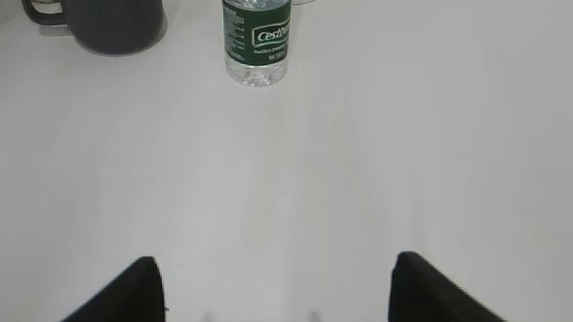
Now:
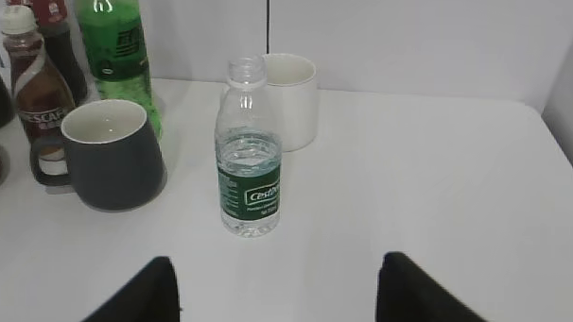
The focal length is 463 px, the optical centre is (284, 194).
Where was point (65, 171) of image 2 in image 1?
[59, 10]
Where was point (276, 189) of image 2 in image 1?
[285, 30]
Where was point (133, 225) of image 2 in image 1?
[133, 69]
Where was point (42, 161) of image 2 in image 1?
[33, 1]
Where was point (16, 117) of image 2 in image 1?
out of view
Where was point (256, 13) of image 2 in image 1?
out of view
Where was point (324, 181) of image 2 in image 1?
[336, 35]
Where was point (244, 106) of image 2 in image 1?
out of view
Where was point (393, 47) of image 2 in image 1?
out of view
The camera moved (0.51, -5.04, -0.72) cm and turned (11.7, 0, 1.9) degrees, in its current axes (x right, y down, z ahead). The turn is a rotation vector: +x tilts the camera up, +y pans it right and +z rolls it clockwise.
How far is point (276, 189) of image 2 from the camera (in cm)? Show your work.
In image 1: (285, 30)
Lens distortion: small
Without the rotation = (285, 30) rotated by (-11.7, 0, -1.9) degrees = (281, 131)
Shift in y = 131 - 189 = -58 px
Pixels from centre = 131 - 194 = -63 px
Depth = (focal length * move down - pixels from centre * move ahead) / shift = (463 * (-5.04) - (-63) * (-0.72)) / (-58) = (-2333.52 - 45.36) / (-58) = -2378.88 / (-58) = 41.0 cm
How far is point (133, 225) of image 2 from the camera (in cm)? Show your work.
In image 1: (133, 69)
Lens distortion: small
Without the rotation = (133, 69) rotated by (-11.7, 0, -1.9) degrees = (135, 171)
Shift in y = 171 - 225 = -54 px
Pixels from centre = 171 - 194 = -23 px
Depth = (focal length * move down - pixels from centre * move ahead) / shift = (463 * (-5.04) - (-23) * (-0.72)) / (-54) = (-2333.52 - 16.56) / (-54) = -2350.08 / (-54) = 43.5 cm
